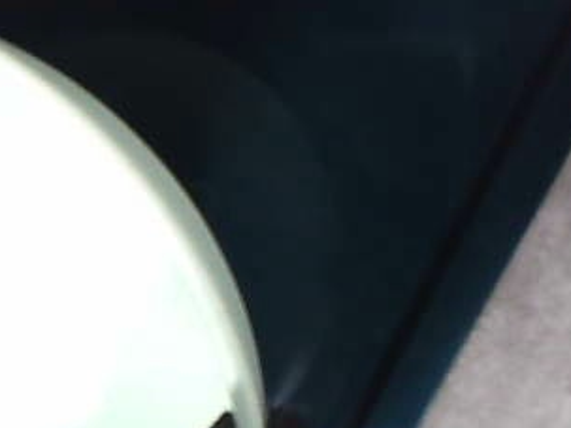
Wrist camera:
Q: What distance is the spot at pixel <198, 42> from the camera at?
[a] 7.9 centimeters
[b] 16.7 centimeters
A: b
Q: The spot at pixel <114, 29> is how far from the camera?
[a] 3.3 centimeters
[b] 16.8 centimeters
[c] 9.8 centimeters
[d] 5.7 centimeters
A: b
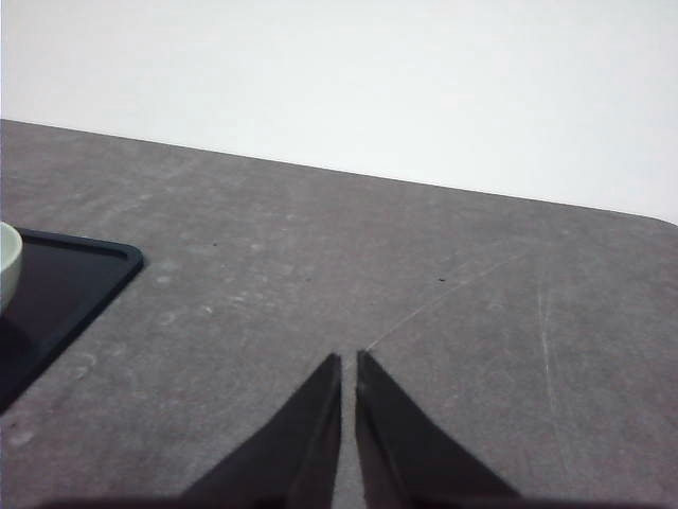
Q: What distance is the spot at pixel <576, 104> from the camera at?
[a] 32.3 centimeters
[b] 65.6 centimeters
[c] 133.4 centimeters
[d] 15.9 centimeters
A: b
Q: The spot at pixel <11, 370> is how far from the camera?
[a] 29.0 centimeters
[b] 63.1 centimeters
[c] 137.2 centimeters
A: a
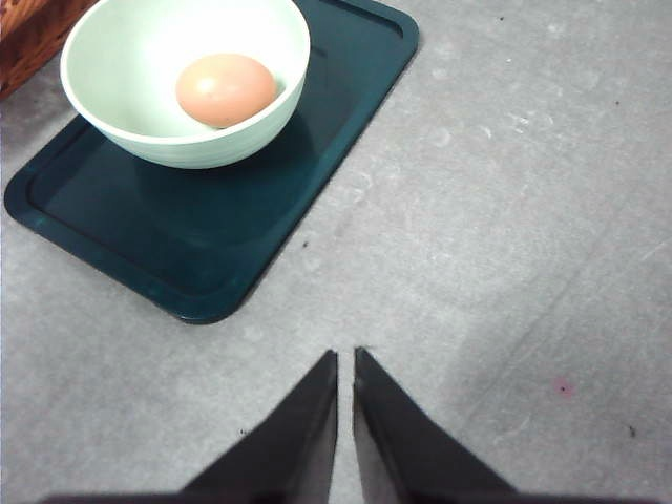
Q: What distance is the spot at pixel <46, 404> from the camera at?
[a] 23.7 centimeters
[b] 41.2 centimeters
[c] 71.8 centimeters
A: a
Q: The spot at pixel <491, 405> is how far from the camera?
[a] 35.7 centimeters
[b] 24.1 centimeters
A: b
